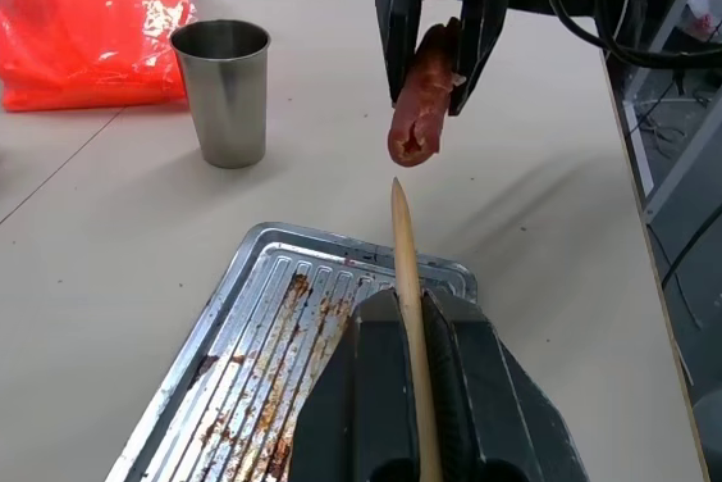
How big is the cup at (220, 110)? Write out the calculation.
Physical span ≈ 9.5 cm
Opposite edges: (220, 21), (220, 166)
Span in pixels = 166 - 21 = 145 px
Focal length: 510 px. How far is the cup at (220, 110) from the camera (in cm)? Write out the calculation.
Depth = focal length × physical span / span in pixels = 510 × 9.5 / 145 = 33.4 cm
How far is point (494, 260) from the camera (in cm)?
31.7
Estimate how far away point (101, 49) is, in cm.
36.7
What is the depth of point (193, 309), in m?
0.27
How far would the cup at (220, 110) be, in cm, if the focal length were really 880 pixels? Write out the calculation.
Depth = focal length × physical span / span in pixels = 880 × 9.5 / 145 = 57.7 cm
